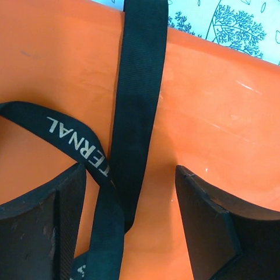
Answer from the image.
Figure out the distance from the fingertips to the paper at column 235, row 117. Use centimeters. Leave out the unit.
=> 7.4
